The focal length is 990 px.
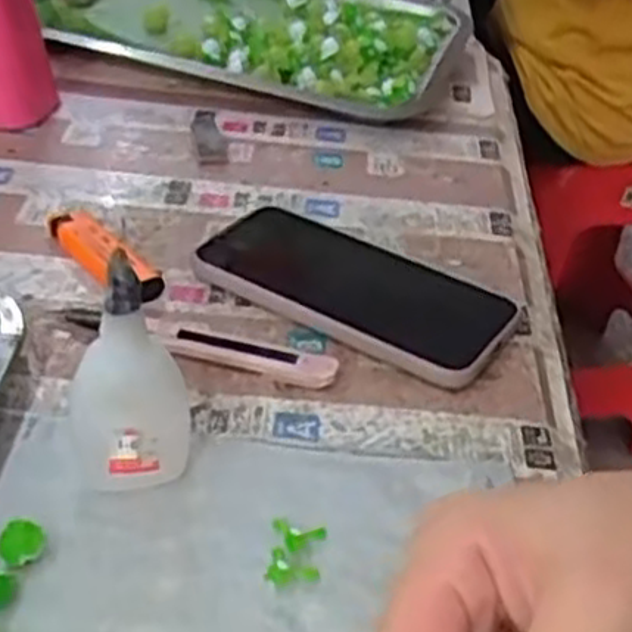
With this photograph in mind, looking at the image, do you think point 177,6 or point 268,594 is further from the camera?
point 177,6

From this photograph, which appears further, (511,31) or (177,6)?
(511,31)

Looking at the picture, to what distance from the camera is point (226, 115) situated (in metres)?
0.675

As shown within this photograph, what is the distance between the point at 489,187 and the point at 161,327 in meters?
0.256

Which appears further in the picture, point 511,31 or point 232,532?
point 511,31

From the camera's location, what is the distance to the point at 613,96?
3.930ft

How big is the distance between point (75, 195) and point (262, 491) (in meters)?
0.260

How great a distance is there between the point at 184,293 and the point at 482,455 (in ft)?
0.589

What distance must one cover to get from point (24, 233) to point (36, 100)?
10.04 inches

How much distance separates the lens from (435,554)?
0.209 m

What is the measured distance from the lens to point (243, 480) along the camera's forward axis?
1.313 ft

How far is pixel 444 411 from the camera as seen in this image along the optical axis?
1.461ft

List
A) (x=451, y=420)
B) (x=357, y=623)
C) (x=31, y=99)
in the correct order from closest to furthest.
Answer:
(x=357, y=623)
(x=451, y=420)
(x=31, y=99)

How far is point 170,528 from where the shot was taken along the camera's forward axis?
14.93 inches

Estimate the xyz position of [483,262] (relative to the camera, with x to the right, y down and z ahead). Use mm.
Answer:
(94, -29, 548)

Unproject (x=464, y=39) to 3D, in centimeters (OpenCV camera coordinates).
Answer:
(11.7, -21.7, 78.3)

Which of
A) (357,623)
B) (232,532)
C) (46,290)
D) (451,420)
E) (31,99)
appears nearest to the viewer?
(357,623)

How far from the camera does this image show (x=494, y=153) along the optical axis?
0.666 meters

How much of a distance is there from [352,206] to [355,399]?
180mm

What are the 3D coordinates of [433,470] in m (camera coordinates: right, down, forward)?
(0.049, 0.065, 0.408)

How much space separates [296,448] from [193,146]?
0.920 feet

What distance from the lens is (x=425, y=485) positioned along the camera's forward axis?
402mm

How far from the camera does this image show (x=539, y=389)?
462mm
